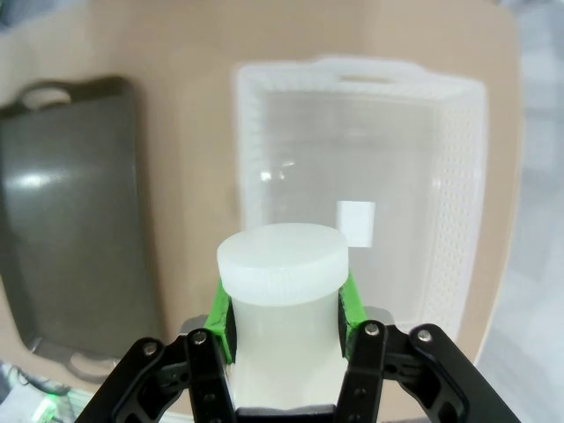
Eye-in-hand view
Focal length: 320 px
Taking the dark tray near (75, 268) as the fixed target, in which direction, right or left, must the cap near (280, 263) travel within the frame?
Left.

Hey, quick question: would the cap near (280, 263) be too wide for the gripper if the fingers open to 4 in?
No.

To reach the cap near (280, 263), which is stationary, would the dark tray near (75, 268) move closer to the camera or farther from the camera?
Closer.

